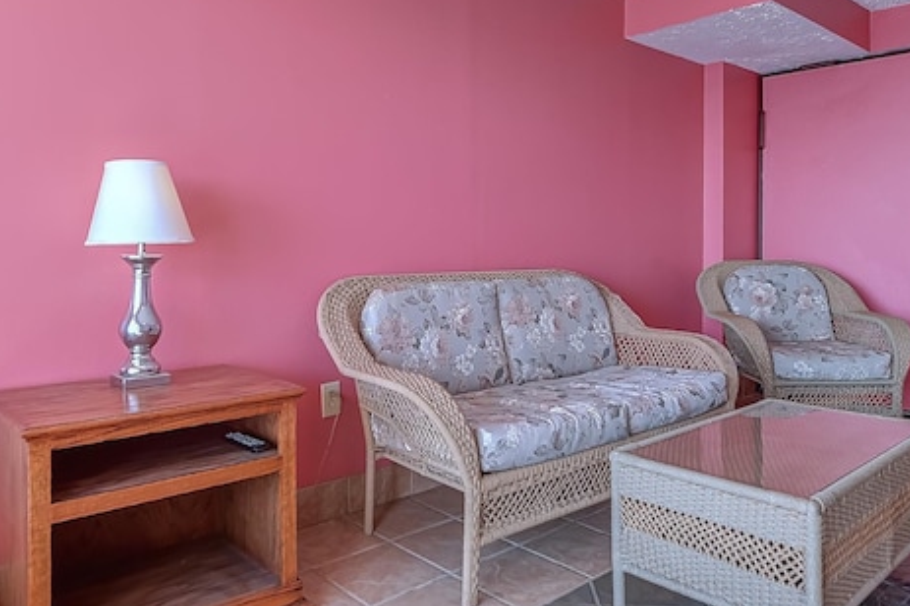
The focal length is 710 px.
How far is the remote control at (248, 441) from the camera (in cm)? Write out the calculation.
Edges: (225, 433), (269, 449)
Actual size across the line of sight ≈ 12.4 cm
Size in the image = √((269 - 225)² + (449 - 433)²) = 47 px
Depth = focal length · actual size / size in the image = 710 · 12.4 / 47 = 187.3 cm
